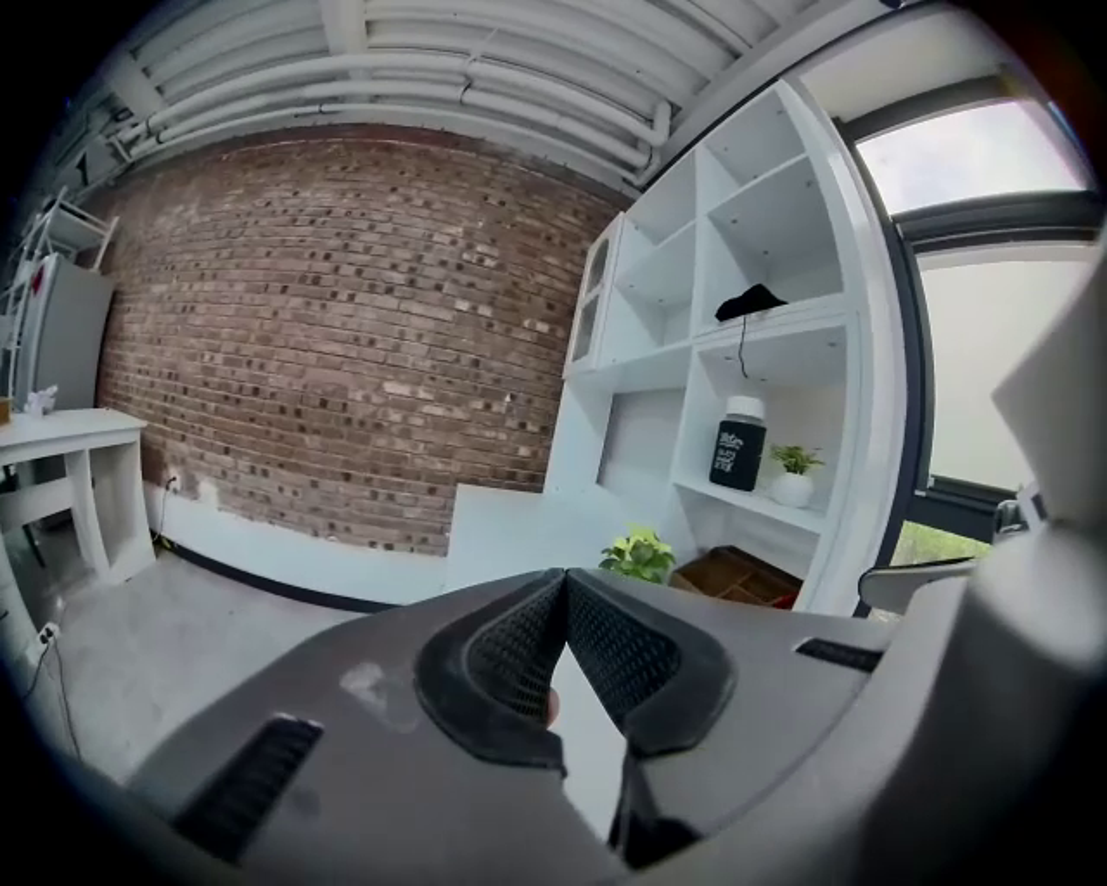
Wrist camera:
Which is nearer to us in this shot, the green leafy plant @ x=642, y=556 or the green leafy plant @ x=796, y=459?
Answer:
the green leafy plant @ x=796, y=459
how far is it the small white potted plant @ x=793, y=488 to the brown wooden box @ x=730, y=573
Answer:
20.1 centimetres
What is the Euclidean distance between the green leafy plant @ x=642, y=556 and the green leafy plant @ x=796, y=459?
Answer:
26.3 centimetres
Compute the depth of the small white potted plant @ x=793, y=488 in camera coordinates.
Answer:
26.4 centimetres
